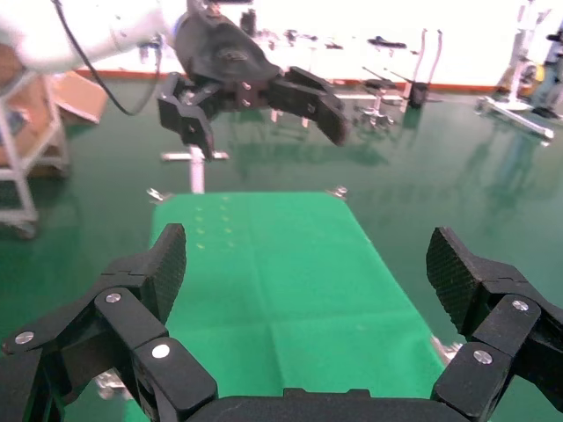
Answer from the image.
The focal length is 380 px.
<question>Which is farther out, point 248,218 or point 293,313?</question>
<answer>point 248,218</answer>
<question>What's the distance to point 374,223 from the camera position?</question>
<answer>69.5in</answer>
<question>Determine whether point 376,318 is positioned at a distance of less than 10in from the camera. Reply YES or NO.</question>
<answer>NO</answer>
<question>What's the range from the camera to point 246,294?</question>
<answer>31.7in</answer>
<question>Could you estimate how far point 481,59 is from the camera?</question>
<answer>133.7in</answer>
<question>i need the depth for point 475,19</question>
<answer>125.3in</answer>
